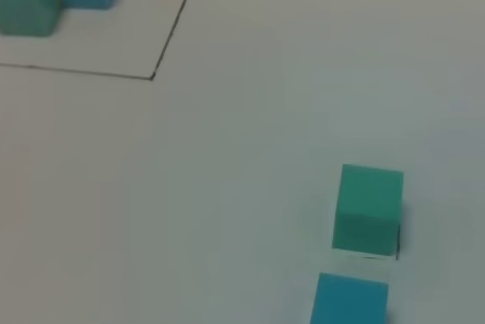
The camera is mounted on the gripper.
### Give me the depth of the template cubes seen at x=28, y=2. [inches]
Approx. 21.6 inches

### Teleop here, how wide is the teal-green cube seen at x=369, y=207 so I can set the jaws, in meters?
Approx. 0.040 meters

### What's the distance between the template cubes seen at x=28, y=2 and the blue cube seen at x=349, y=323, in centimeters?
Approx. 39.3 centimeters

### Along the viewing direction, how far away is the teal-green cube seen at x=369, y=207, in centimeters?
Approx. 41.4 centimeters

